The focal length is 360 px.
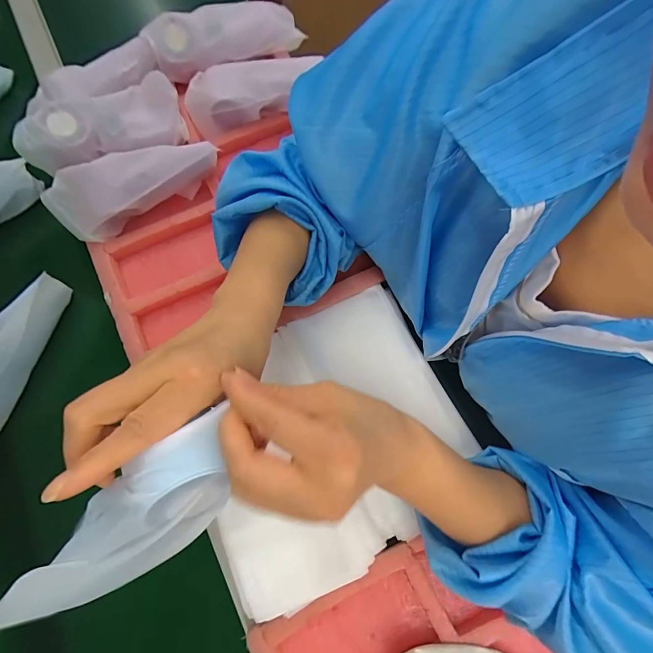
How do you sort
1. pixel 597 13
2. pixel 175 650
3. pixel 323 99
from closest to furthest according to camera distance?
pixel 597 13
pixel 323 99
pixel 175 650

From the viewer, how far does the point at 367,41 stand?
25.5 cm

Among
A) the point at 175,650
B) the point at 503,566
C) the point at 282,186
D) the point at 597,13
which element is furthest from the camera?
the point at 175,650

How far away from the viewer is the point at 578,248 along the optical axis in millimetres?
211

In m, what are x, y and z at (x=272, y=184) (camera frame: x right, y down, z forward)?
(-0.048, -0.127, 0.321)

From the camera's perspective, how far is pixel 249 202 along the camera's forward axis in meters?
0.326

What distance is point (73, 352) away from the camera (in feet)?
1.554

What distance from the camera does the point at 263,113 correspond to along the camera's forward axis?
1.546 feet

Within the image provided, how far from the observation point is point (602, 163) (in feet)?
0.565

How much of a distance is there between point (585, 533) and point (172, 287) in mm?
440

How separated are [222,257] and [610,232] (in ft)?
1.014

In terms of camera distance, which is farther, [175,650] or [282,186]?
[175,650]

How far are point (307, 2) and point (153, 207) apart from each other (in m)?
0.686

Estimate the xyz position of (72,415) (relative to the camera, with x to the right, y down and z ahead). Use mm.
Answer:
(-126, 44, 177)

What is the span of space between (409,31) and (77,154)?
39.9 cm

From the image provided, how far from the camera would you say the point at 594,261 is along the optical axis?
0.677 feet

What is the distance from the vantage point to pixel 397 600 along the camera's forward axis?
338mm

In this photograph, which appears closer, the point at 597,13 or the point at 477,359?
the point at 597,13

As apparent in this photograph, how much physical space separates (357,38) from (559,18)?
0.143 m

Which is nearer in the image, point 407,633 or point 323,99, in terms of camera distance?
point 323,99

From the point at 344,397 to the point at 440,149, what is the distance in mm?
163

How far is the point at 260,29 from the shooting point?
51.2cm

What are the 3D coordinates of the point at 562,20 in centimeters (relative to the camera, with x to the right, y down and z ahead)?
(10.8, -14.0, 16.4)
